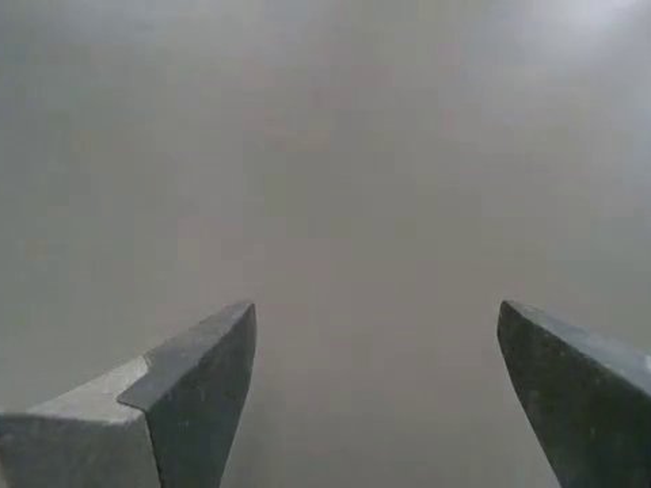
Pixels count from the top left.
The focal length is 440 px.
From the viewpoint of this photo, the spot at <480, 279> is 16.7 cm away.
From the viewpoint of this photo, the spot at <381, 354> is 14.7 cm away.
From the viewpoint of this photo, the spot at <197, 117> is 19.5 cm away.
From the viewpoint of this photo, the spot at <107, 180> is 17.1 cm away.
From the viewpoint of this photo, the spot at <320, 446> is 13.0 cm away.
